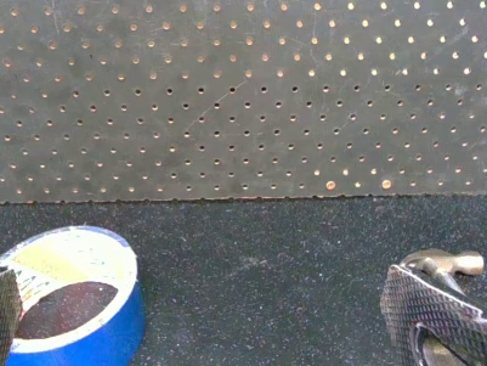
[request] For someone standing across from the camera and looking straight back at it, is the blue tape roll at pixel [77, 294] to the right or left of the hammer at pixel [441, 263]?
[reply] right
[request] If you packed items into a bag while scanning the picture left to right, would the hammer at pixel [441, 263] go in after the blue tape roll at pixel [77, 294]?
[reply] yes
